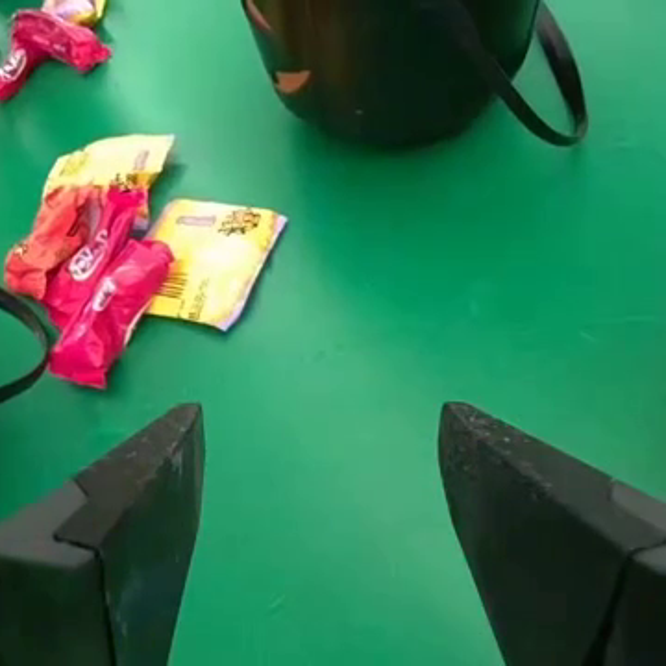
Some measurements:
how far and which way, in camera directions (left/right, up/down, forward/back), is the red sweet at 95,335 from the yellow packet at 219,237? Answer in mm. 60 to the left, 54 down, 31 back
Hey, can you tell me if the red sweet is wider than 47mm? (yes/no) no
